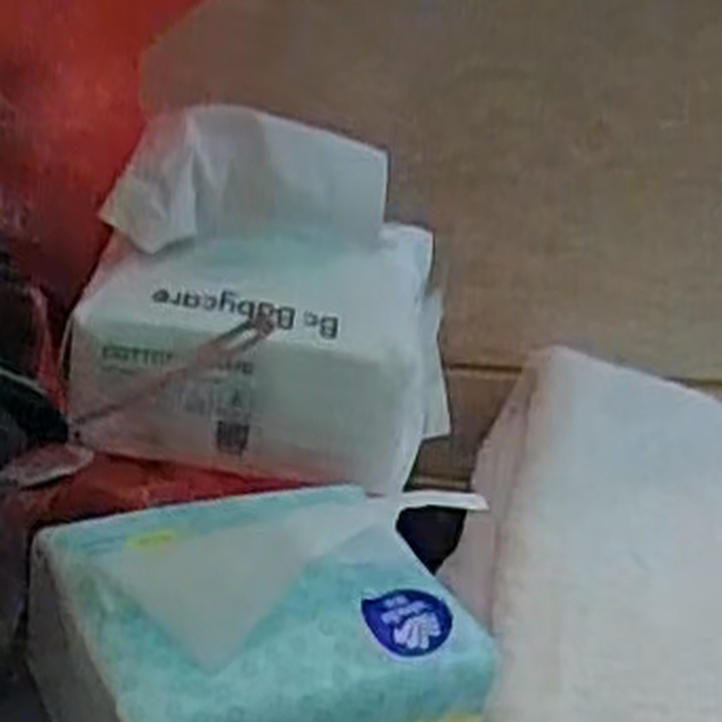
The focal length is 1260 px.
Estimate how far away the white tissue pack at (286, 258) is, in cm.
47.0
